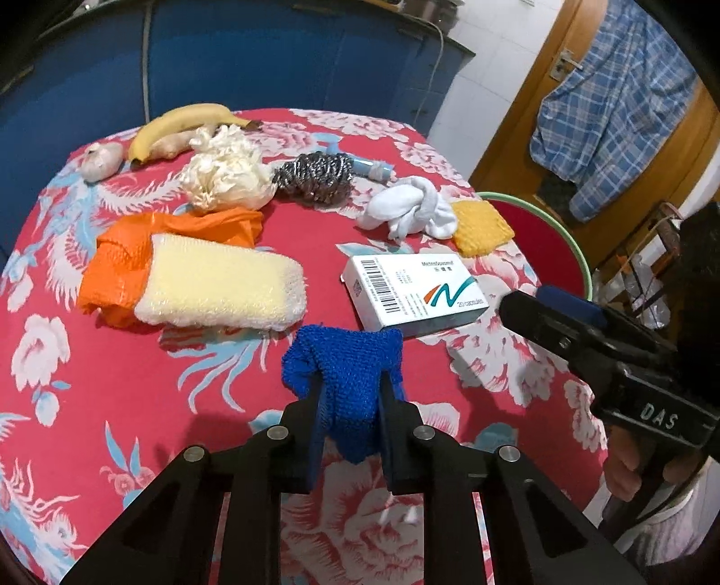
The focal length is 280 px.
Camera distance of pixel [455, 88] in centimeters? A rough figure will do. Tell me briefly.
Depth: 93 centimetres.
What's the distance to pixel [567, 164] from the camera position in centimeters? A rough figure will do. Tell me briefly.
Maybe 76 centimetres.
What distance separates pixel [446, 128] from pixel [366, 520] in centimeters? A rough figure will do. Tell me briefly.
About 147 centimetres apart.
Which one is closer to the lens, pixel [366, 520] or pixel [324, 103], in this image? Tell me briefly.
Pixel [366, 520].
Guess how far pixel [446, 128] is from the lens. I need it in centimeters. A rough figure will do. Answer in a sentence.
It's 111 centimetres away.
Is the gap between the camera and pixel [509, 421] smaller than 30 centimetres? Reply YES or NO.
YES.
